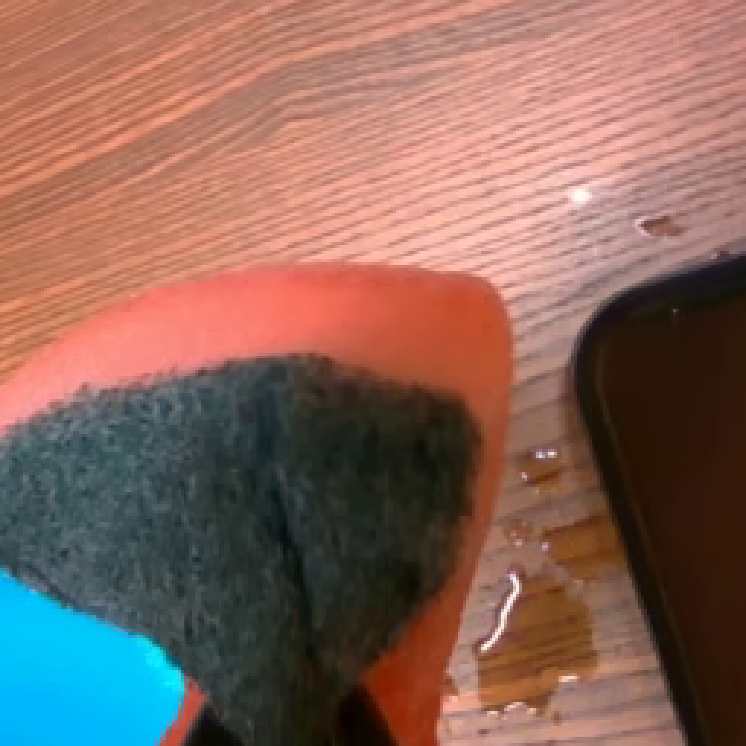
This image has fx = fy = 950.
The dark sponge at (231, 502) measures 3 centimeters across.
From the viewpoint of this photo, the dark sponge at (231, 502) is 8 centimeters away.
